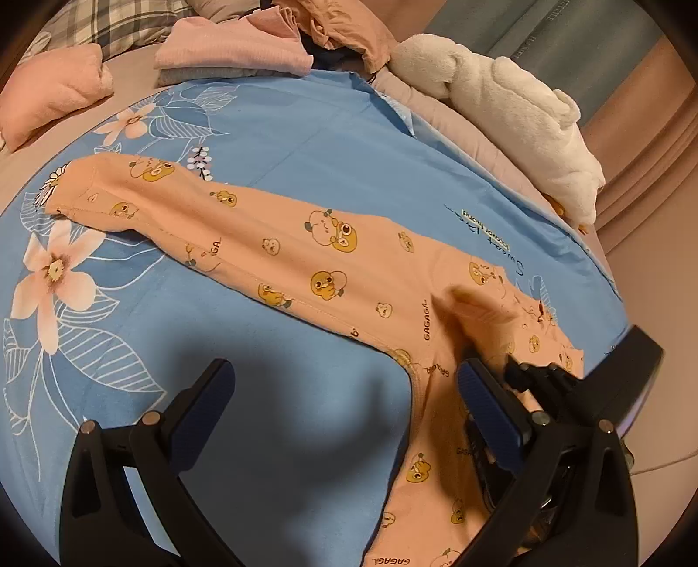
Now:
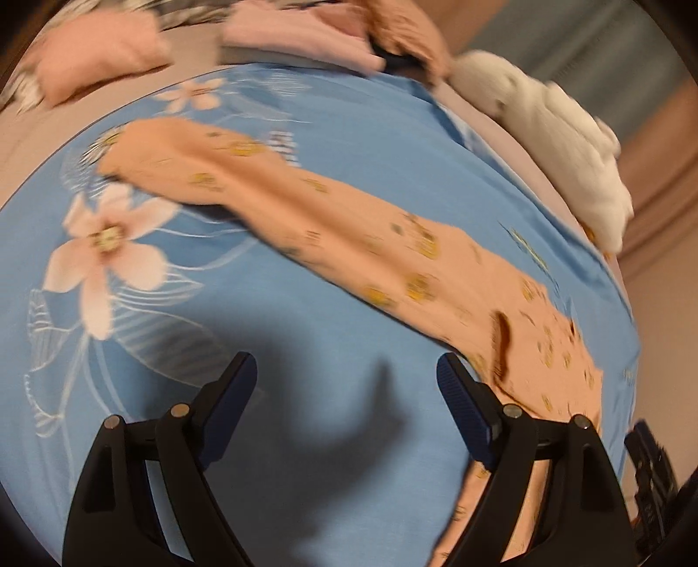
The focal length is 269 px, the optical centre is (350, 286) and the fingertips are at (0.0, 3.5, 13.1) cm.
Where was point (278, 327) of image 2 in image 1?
[179, 335]
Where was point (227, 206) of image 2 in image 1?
[138, 230]
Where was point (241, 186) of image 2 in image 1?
[152, 209]
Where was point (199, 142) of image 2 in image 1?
[121, 174]
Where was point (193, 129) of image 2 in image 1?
[118, 162]
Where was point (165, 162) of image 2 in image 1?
[94, 197]
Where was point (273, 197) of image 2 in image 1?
[179, 215]
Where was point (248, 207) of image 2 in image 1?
[155, 228]
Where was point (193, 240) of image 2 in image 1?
[115, 264]
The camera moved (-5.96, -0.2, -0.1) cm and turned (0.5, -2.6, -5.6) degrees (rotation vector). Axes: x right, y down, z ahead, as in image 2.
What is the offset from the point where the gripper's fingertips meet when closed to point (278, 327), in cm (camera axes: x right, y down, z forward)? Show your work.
Match in image 1: (179, 335)
Lens distortion: too large to triangulate
Depth by eye ≈ 14.2 cm
Right of the camera ≈ -3.9 cm
Down from the camera ≈ 2.3 cm
Offset = (right, down, depth) - fingertips = (-3.9, 2.3, 14.2) - (0.0, 3.5, 13.1) = (-3.9, -1.2, 1.1) cm
Between the fingers? maybe
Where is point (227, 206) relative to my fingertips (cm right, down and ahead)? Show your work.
Match in image 1: (138, 230)
Lens distortion: too large to triangulate
Depth by eye ≈ 15.1 cm
Right of the camera ≈ -7.7 cm
Down from the camera ≈ -5.0 cm
Offset = (right, down, depth) - fingertips = (-7.7, -5.0, 15.1) - (0.0, 3.5, 13.1) = (-7.7, -8.5, 2.0) cm
Between the fingers? no
